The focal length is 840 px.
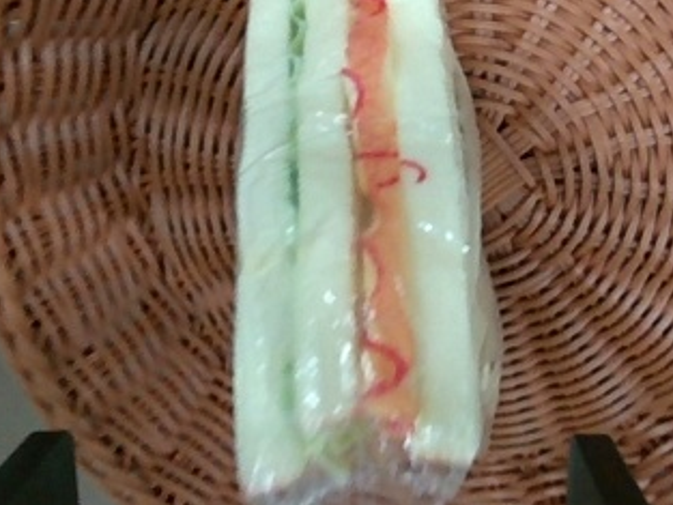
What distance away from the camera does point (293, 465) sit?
168mm

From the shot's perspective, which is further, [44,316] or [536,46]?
[44,316]

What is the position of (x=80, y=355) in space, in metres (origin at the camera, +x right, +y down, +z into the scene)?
(-0.080, 0.032, 0.270)

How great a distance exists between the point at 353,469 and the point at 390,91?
0.274ft

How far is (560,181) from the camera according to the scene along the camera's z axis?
0.257m

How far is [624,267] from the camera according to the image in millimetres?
260

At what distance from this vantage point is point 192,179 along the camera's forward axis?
27.4cm

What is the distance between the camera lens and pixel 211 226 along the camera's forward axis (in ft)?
0.926

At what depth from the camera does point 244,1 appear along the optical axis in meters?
0.251

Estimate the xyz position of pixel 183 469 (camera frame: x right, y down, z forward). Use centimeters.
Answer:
(-4.9, 7.0, 28.1)

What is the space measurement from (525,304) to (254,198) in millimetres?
117

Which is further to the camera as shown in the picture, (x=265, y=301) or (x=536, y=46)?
(x=536, y=46)

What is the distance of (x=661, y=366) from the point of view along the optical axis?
270mm

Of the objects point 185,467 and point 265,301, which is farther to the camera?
point 185,467

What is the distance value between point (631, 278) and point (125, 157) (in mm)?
168

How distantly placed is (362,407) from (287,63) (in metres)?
0.088

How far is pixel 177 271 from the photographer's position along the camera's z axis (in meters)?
0.291

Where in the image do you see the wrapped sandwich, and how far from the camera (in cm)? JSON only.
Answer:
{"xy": [353, 211], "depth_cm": 18.0}
